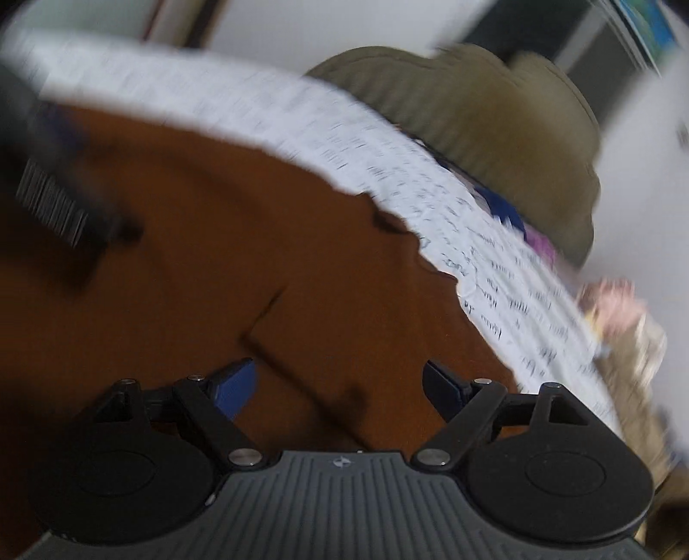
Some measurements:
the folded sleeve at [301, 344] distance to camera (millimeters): 185
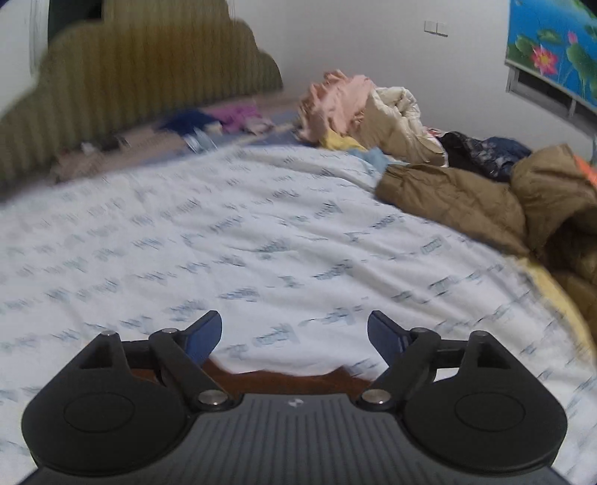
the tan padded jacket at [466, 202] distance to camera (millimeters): 403
